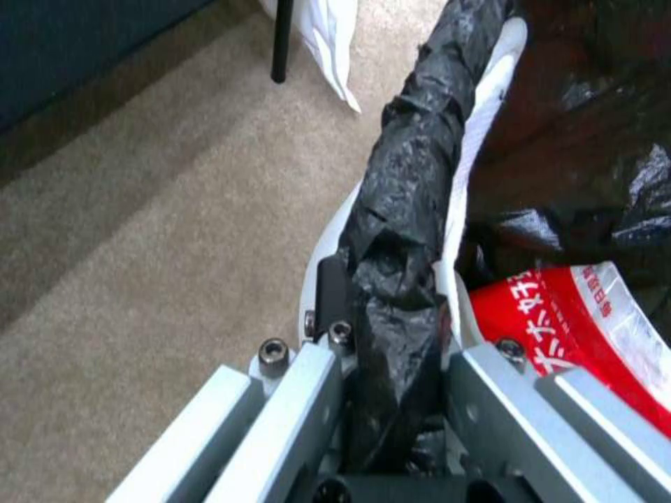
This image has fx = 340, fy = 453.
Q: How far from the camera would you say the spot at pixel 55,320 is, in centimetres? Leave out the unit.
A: 38.4
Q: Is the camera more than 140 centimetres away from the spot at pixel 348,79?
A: no
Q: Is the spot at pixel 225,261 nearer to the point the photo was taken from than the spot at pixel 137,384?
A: no
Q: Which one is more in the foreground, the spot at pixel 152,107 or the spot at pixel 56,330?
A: spot at pixel 56,330
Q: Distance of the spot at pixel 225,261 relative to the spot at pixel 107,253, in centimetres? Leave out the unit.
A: 14.1
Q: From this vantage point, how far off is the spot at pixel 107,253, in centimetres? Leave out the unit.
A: 42.4
